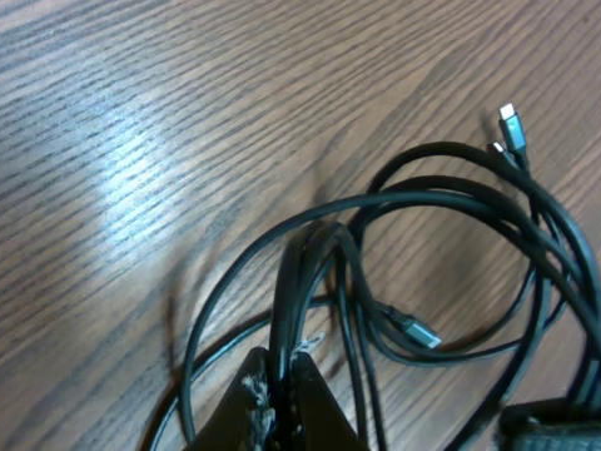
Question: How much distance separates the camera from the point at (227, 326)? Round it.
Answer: 18 centimetres

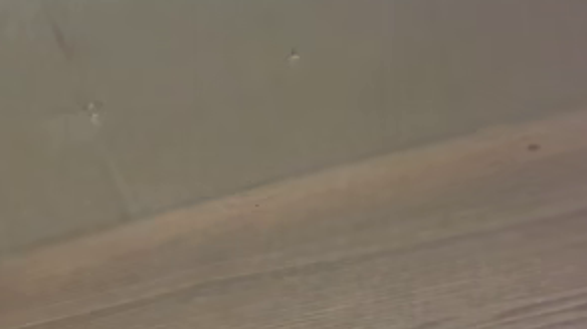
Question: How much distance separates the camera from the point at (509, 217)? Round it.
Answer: 49 centimetres

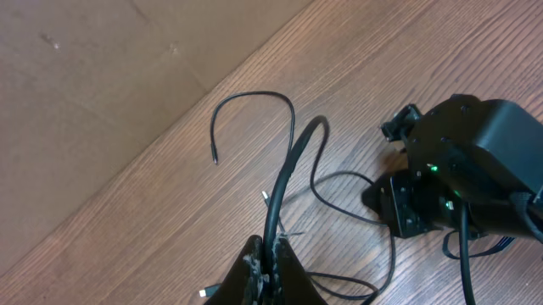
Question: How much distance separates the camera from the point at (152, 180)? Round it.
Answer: 48 centimetres

